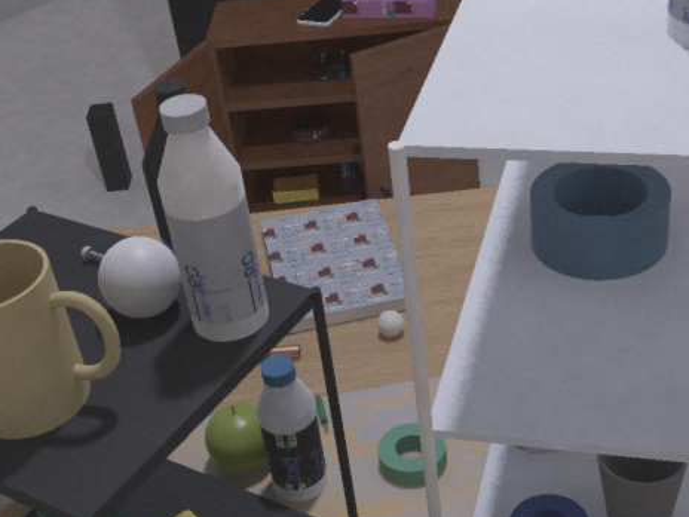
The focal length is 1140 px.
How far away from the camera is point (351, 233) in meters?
1.39

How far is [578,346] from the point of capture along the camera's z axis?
83.7cm

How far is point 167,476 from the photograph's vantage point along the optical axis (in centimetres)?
109.0

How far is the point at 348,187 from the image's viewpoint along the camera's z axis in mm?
2619

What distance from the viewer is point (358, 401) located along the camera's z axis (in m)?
1.16

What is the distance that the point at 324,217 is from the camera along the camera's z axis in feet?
4.67

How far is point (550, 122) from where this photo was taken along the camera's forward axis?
2.160 ft

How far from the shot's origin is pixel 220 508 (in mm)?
1046

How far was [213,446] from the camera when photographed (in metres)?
1.07
